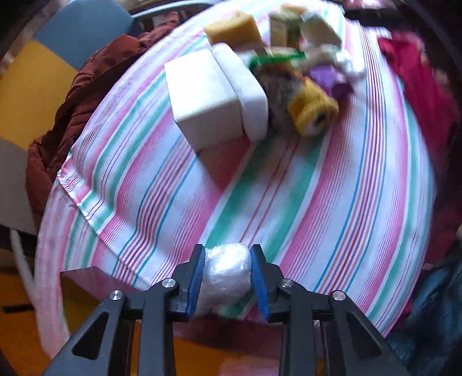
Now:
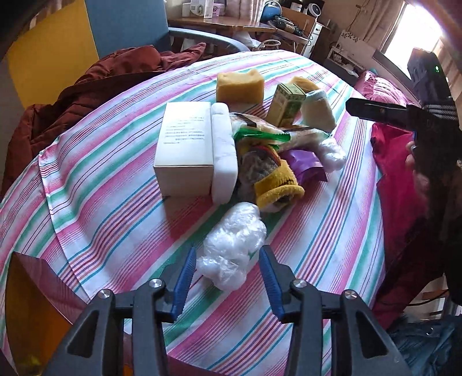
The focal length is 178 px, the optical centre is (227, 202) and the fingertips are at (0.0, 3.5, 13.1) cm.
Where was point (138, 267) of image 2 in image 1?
[192, 232]
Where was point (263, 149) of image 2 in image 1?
[283, 69]
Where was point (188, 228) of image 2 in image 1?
[233, 174]
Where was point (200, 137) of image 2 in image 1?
[213, 79]
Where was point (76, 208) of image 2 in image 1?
[110, 201]
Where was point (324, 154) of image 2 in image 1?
[343, 68]
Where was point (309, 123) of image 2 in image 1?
[316, 43]
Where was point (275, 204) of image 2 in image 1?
[315, 124]
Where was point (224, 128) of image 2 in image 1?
[232, 63]
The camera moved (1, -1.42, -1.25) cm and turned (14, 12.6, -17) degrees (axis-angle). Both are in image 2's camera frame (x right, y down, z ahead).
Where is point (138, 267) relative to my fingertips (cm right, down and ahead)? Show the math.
In image 1: (192, 232)
Lens distortion: too large to triangulate
Estimated depth ≈ 14.5 cm
Right of the camera ≈ -8.4 cm
Down from the camera ≈ 6.1 cm
Offset = (right, down, depth) − fingertips = (-8.4, 6.1, 14.5) − (0.0, 3.5, 13.1) = (-8.4, 2.6, 1.4) cm
Is that point where the fingertips would close? no
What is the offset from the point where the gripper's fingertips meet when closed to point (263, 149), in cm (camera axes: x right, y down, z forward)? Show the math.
In image 1: (283, 69)
Lens distortion: too large to triangulate
Estimated depth ≈ 15.6 cm
Right of the camera ≈ 3.4 cm
Down from the camera ≈ -4.9 cm
Offset = (right, down, depth) − fingertips = (3.4, -4.9, 15.6) − (0.0, 3.5, 13.1) = (3.4, -8.4, 2.5) cm
Is that point where the fingertips would close? no
